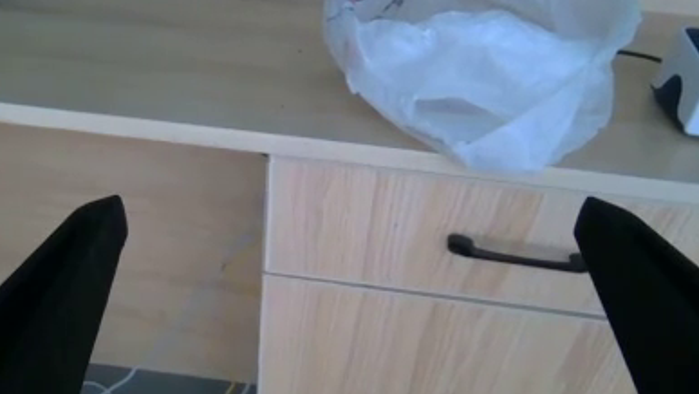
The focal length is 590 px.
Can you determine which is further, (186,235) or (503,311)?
(186,235)

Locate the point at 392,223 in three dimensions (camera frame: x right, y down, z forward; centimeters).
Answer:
(3.8, 2.4, 52.4)

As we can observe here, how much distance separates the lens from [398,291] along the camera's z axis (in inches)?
22.34

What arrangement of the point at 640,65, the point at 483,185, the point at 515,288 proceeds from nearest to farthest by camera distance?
the point at 483,185 → the point at 515,288 → the point at 640,65

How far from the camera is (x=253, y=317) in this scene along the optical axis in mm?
1249

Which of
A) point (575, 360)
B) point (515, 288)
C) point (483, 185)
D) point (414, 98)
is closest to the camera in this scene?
point (414, 98)

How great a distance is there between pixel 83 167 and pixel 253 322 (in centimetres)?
46.8

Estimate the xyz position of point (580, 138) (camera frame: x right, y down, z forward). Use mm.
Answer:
(177, -44, 475)

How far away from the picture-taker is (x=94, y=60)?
566mm

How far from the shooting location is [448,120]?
0.44 m

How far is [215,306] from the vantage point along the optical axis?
1.25 metres

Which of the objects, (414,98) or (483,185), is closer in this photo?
(414,98)

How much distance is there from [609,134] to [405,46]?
22.3 cm

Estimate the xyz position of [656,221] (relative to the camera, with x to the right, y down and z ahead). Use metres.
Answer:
(0.255, 0.021, 0.512)

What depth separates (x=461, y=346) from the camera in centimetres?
60.1

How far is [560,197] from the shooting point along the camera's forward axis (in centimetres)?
50.3

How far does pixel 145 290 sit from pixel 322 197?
858 millimetres

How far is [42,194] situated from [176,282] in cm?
31.0

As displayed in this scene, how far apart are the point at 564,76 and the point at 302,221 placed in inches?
9.33

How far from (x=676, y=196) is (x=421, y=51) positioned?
23.8 cm

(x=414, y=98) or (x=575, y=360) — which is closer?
(x=414, y=98)

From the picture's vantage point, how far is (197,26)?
669 mm

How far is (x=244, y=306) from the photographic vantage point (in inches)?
48.85
